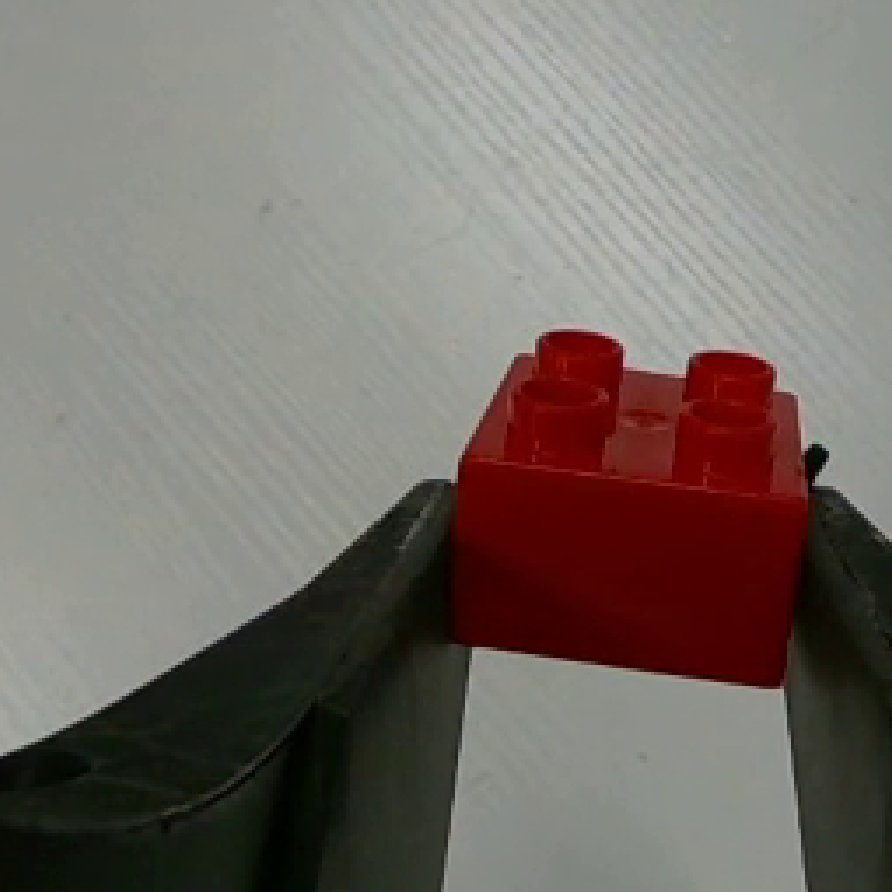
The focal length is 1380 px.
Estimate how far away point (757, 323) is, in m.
0.324
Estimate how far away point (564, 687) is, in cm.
30.1
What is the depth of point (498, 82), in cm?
34.3
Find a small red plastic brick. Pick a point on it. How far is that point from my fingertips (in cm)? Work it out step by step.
Where the fingertips would meet: at (621, 512), depth ≈ 14.9 cm
Small red plastic brick: at (627, 501), depth ≈ 12.2 cm
Ahead = object depth − fingertip depth = 12.2 − 14.9 = -2.7 cm
Right of the fingertips ≈ 0.1 cm
Down from the fingertips ≈ -0.5 cm
Straight-line distance = √(ahead² + right² + down²) = √((-2.7)² + 0.1² + (-0.5)²) = 2.7 cm
